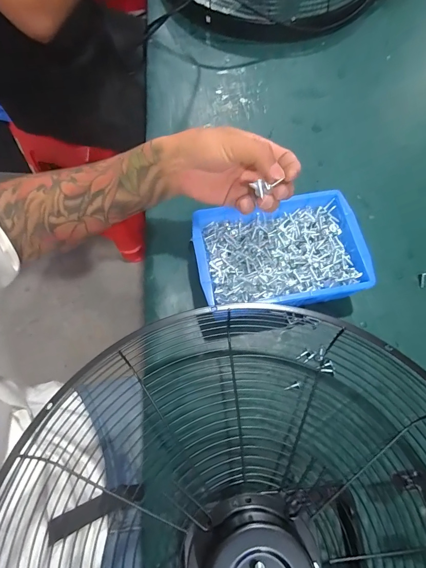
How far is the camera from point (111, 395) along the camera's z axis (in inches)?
17.89

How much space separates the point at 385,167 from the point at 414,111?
13.3 cm

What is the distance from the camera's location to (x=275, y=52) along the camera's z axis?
1.962ft

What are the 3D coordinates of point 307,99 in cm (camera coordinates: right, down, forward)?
(16.4, -31.9, 56.0)

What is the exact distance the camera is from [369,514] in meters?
0.340

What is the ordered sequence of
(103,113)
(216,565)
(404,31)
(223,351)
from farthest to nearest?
(103,113) > (404,31) > (223,351) > (216,565)

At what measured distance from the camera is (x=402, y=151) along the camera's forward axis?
515mm

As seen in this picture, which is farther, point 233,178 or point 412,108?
point 412,108

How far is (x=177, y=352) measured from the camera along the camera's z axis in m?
0.390

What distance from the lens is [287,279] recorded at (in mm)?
406

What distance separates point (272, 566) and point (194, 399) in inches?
6.60

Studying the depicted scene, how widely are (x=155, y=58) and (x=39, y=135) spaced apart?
1.662ft

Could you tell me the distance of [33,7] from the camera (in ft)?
1.632

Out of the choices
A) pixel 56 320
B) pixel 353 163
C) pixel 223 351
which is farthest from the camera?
pixel 56 320

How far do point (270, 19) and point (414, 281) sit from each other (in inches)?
20.67

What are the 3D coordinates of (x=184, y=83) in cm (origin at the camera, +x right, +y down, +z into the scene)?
(-5.1, -35.0, 56.4)

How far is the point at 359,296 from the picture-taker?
17.00 inches

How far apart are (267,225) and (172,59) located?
1.322 feet

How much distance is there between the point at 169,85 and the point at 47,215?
1.184 feet

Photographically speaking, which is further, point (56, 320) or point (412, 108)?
point (56, 320)

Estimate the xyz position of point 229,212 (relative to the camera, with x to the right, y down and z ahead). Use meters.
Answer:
(0.021, -0.091, 0.416)

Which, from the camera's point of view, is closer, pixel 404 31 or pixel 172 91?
pixel 172 91

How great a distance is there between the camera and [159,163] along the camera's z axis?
0.344 m
